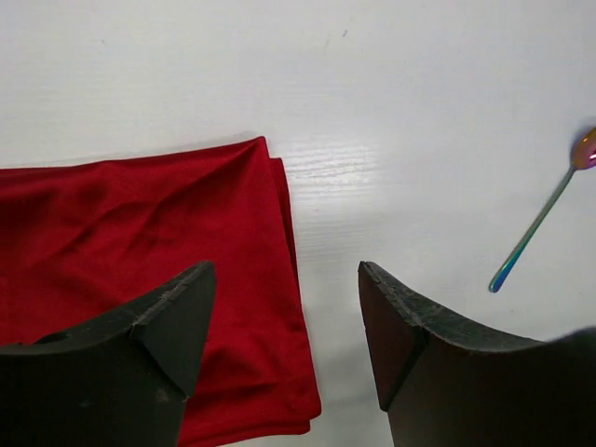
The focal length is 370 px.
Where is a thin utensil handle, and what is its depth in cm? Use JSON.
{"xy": [501, 274], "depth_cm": 35.4}
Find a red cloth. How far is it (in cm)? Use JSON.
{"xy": [96, 233], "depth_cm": 25.7}
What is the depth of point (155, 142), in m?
0.264
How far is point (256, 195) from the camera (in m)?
0.279
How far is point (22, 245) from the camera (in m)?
0.246
